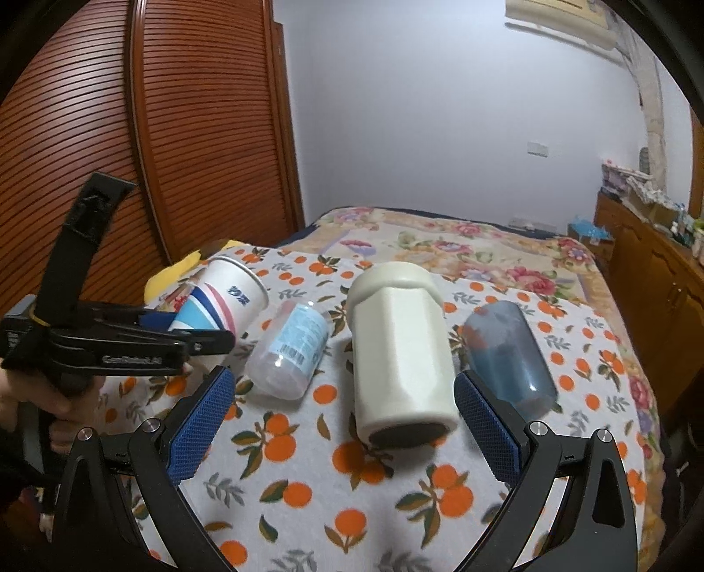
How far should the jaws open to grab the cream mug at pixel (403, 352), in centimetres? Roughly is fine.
~7 centimetres
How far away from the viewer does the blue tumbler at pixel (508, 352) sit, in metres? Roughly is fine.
~0.17 metres
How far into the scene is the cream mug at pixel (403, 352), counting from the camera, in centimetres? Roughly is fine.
~17 centimetres
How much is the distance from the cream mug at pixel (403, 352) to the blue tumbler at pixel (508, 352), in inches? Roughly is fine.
~3 inches
